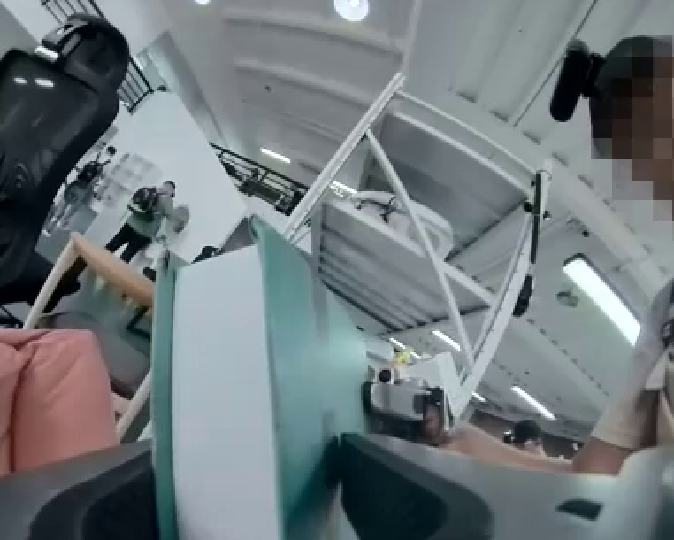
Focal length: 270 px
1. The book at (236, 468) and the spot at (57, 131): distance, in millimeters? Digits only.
790
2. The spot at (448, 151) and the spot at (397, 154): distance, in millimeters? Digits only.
215
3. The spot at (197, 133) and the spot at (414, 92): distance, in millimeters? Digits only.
4139
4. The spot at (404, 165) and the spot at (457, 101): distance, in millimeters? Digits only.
1057
